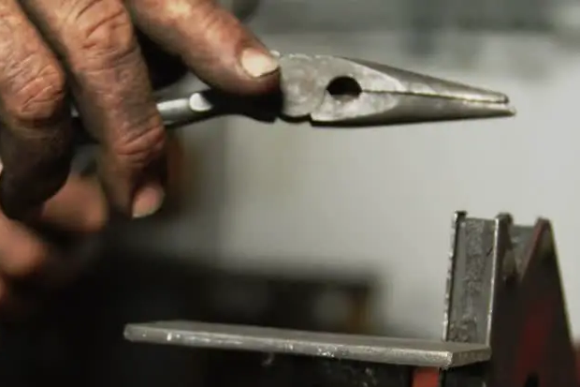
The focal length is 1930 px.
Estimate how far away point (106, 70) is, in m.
0.59
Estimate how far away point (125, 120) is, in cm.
60.3
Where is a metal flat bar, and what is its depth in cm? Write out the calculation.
Pixel: (309, 342)
Edge pixels: (125, 328), (488, 357)
Size in the image = sqrt((488 - 125)^2 + (357 - 328)^2) = 364 px
Physical size ≈ 10.7 cm
Depth = focal length * physical size / size in the image = 1930 * 10.7 / 364 = 56.7 cm
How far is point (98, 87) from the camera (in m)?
0.59
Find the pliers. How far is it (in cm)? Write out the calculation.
Pixel: (339, 97)
Edge pixels: (77, 115), (507, 97)
Size in the image = sqrt((507 - 77)^2 + (115 - 97)^2) = 430 px
Physical size ≈ 13.4 cm
Depth = focal length * physical size / size in the image = 1930 * 13.4 / 430 = 60.1 cm
